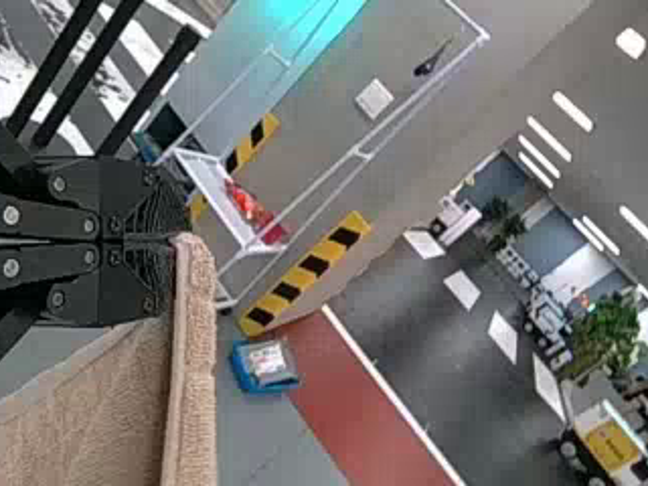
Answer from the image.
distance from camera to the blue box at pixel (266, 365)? 188.4 centimeters
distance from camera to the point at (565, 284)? 880.0 centimeters
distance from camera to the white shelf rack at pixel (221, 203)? 175.7 centimeters
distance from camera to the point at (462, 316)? 555.4 centimeters
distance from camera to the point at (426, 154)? 172.6 centimeters
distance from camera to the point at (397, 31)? 175.1 centimeters
